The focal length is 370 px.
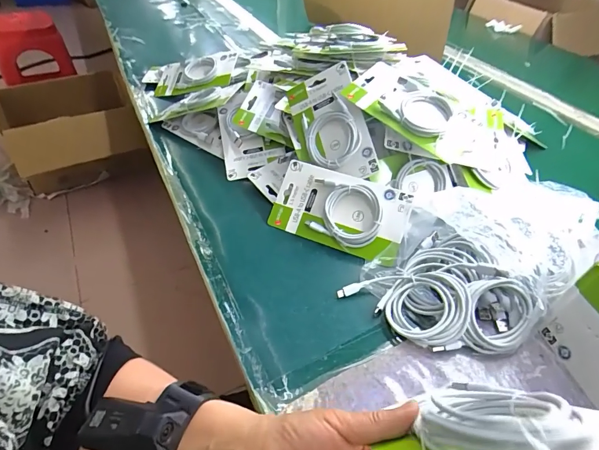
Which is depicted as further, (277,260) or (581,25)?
(581,25)

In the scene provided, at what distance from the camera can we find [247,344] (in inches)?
15.45

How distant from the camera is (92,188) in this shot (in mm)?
1743

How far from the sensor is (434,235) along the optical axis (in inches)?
19.46

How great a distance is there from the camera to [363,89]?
20.65 inches

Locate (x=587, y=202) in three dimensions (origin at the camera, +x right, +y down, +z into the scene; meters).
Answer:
(0.405, -0.032, 0.526)

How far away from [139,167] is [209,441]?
1.603 metres

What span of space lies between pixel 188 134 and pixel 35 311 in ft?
1.456

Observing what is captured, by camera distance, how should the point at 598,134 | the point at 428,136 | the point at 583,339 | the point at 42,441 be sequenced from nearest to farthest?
the point at 42,441 < the point at 583,339 < the point at 428,136 < the point at 598,134

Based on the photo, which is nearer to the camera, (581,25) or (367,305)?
(367,305)

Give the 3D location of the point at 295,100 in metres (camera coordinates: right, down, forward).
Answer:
(-0.006, -0.191, 0.575)

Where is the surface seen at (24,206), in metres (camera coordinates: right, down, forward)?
(-1.162, -0.079, 1.578)

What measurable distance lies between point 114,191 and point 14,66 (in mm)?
1094

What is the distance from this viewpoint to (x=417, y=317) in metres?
0.420

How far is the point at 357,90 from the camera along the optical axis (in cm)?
52.5

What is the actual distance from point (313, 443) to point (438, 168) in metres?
0.412

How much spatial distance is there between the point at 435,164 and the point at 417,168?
0.027 meters

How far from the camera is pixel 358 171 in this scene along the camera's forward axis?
0.509 metres

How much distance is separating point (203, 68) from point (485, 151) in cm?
58.7

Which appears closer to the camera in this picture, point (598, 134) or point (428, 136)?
point (428, 136)

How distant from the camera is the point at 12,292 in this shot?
306 mm

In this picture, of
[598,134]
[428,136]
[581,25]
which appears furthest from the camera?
[581,25]

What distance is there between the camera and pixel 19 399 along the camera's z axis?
0.254 meters
